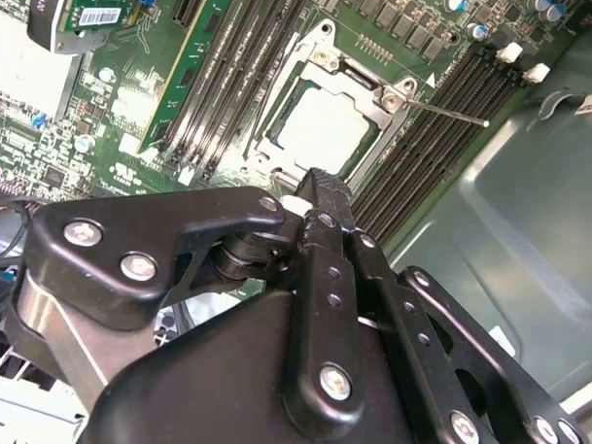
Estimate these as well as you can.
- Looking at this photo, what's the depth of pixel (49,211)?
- 0.069 metres.
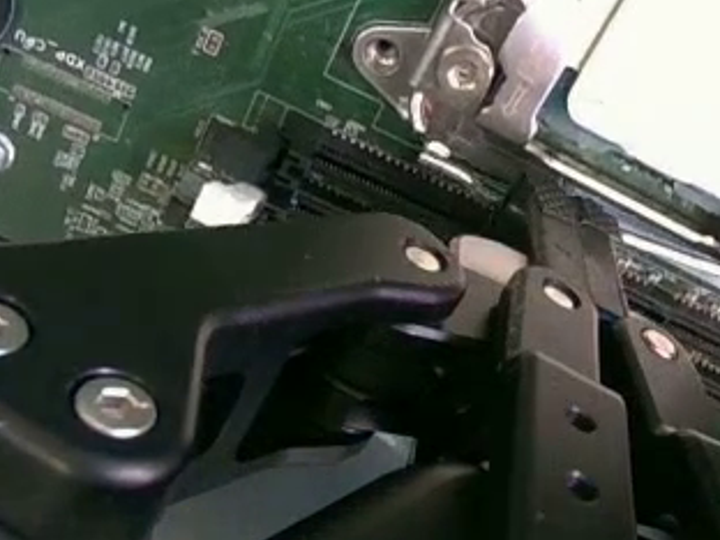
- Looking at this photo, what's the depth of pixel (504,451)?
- 0.083 metres.
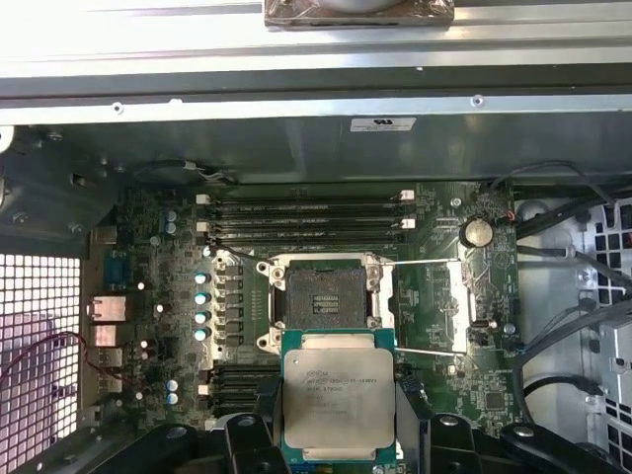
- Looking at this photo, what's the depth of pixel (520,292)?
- 0.302 metres.
